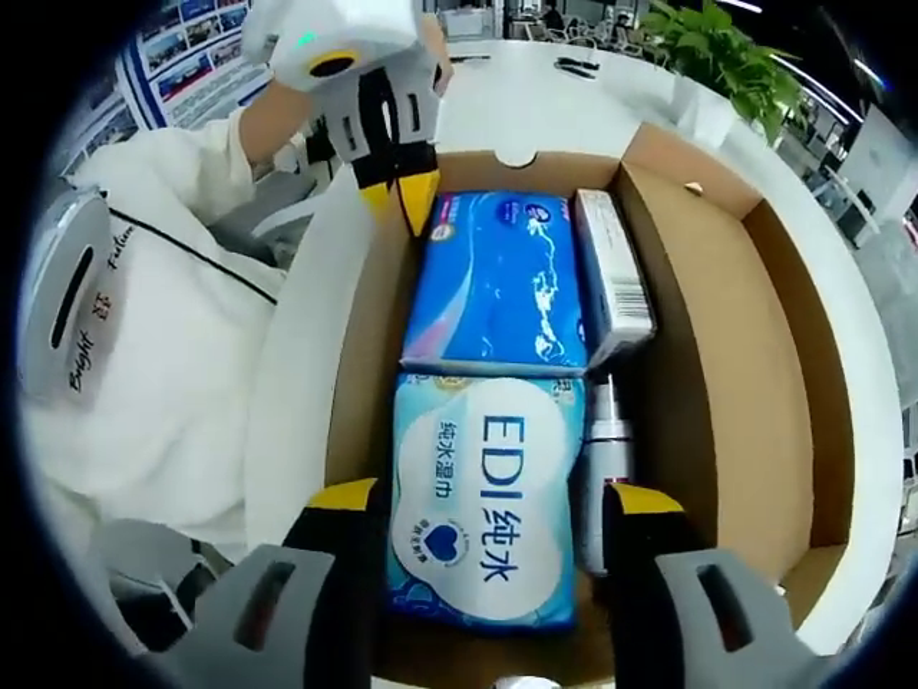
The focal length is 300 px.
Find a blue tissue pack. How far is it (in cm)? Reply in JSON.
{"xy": [502, 280], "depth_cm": 16.3}
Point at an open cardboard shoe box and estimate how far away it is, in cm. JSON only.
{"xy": [717, 345], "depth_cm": 11.3}
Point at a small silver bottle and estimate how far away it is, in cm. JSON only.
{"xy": [606, 445], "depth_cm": 15.2}
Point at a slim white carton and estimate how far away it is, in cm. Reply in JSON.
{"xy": [614, 280], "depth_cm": 15.4}
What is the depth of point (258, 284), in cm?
24.1
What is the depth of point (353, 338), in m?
0.127
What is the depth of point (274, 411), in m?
0.197
